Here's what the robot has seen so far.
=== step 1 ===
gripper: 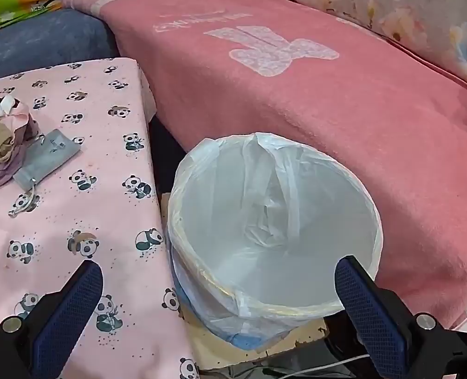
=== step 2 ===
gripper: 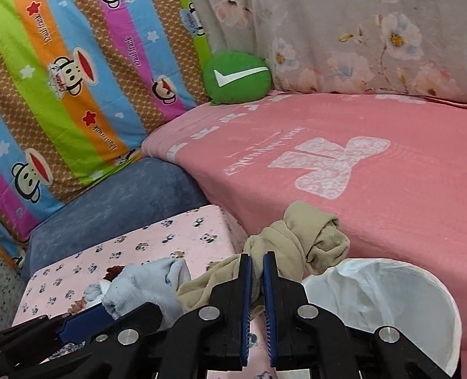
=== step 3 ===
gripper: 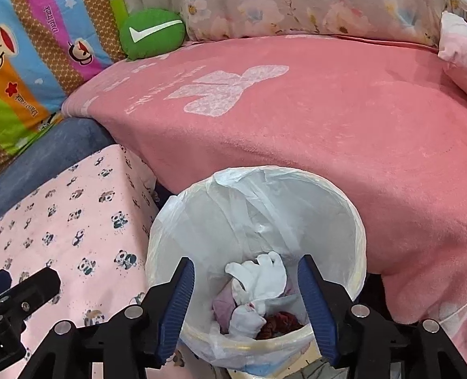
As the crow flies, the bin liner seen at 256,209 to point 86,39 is 1.191 meters.
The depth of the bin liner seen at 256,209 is 0.372 meters.
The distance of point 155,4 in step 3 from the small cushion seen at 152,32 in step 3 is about 0.196 meters.
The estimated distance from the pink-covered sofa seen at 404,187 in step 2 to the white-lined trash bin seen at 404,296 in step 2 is 0.196 meters.
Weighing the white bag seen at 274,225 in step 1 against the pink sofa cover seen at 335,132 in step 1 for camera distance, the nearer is the pink sofa cover.
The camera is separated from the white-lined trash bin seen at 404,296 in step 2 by 0.316 meters.
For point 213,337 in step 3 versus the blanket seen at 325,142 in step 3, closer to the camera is point 213,337 in step 3.
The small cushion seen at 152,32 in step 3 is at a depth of 1.034 meters.
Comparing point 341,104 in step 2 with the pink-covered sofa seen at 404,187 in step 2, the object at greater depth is point 341,104 in step 2.
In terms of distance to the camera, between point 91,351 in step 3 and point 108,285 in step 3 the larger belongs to point 108,285 in step 3.
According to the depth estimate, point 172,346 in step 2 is 0.062 meters from the camera.
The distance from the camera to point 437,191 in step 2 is 0.355 meters.
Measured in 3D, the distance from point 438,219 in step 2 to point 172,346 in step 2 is 0.418 meters.
